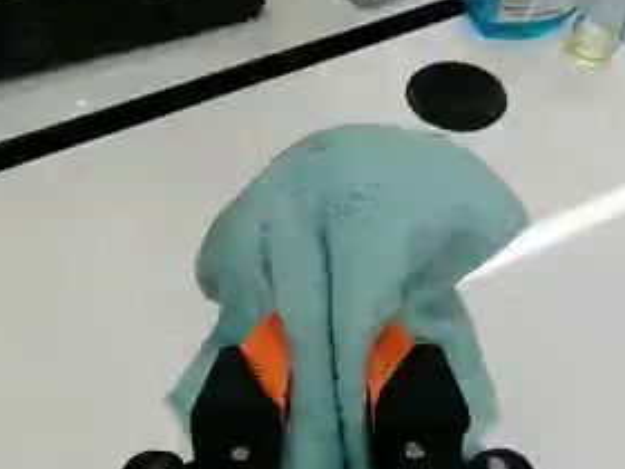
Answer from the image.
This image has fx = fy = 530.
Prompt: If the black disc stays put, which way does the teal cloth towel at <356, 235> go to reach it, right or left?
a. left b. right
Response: b

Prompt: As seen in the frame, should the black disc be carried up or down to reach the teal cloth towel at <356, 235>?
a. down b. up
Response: a

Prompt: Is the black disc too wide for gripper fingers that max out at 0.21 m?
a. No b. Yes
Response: a

